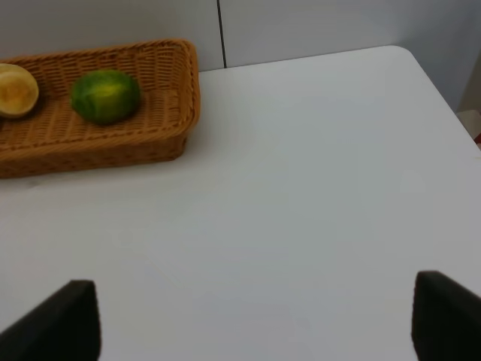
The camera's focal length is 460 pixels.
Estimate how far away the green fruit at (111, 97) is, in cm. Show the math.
Actual size ≈ 8.1 cm
Edges: (71, 97), (140, 97)
Apparent size = 140 − 71 = 69 px
Depth = focal length × actual size / apparent size = 460 × 8.1 / 69 = 54.0 cm
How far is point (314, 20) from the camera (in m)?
0.641
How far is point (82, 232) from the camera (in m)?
0.476
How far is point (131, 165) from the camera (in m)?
0.539
